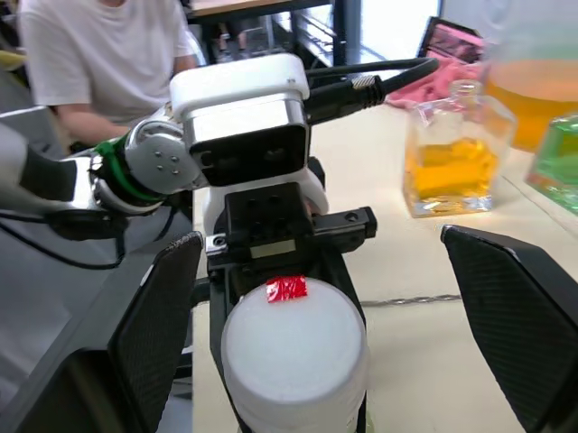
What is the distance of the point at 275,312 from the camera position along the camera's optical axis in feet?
0.33

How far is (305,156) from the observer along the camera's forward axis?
0.14 metres

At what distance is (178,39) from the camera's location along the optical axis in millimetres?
1034

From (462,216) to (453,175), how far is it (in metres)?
0.06

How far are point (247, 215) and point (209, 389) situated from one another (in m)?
0.18

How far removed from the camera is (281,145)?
12.7cm

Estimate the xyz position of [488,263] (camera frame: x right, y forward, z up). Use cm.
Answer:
(4.6, 8.1, -1.1)

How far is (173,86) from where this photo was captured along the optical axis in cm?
11.7

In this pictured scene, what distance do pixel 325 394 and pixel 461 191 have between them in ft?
1.15

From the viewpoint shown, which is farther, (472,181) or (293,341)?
(472,181)

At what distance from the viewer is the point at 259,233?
13.9 cm

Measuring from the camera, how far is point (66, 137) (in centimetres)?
90.1

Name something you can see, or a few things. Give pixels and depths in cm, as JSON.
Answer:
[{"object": "person", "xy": [108, 53], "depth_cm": 89.7}, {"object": "cap", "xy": [294, 346], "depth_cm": 9.3}]

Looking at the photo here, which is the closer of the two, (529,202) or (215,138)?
(215,138)

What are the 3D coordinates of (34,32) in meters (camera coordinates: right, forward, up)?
(-0.578, 0.806, 0.417)

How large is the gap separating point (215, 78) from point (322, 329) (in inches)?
3.36

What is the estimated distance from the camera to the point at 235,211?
0.15 m

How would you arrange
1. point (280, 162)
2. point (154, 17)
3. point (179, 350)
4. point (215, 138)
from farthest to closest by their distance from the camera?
1. point (154, 17)
2. point (280, 162)
3. point (215, 138)
4. point (179, 350)
